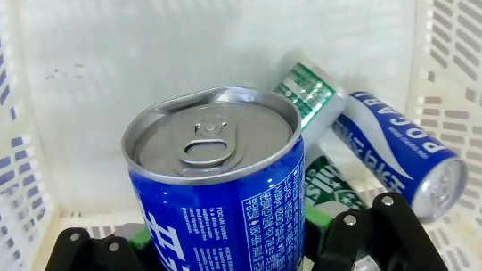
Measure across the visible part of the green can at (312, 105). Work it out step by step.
Physical size ≈ 5.1 cm
Edge pixels: (282, 80), (332, 123)
Size in pixels = √((332 - 282)² + (123 - 80)²) = 66 px
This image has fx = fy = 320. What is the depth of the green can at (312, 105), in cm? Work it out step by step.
Depth = focal length · physical size / size in pixels = 320 · 5.1 / 66 = 24.7 cm
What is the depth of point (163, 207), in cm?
8.5
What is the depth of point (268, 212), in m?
0.086
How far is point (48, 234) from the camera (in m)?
0.248
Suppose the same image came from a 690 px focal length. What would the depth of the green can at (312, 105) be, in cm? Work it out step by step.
Depth = focal length · physical size / size in pixels = 690 · 5.1 / 66 = 53.3 cm
